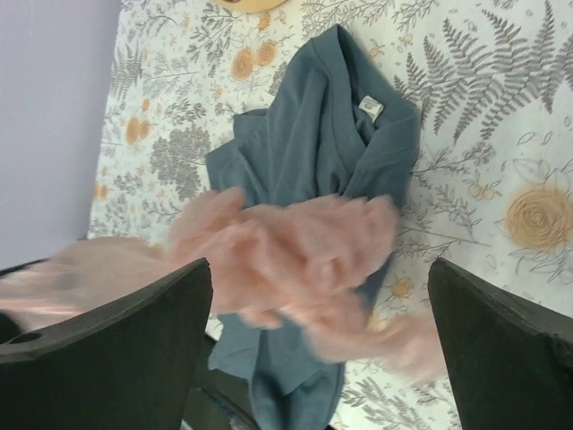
### Quick one: depth of the grey-blue cloth at pixel x=311, y=150? Round it.
0.36 meters

### For alignment with the grey-blue cloth at pixel x=311, y=150, what lateral step should the arm take? Round it.
0.01 meters to the left

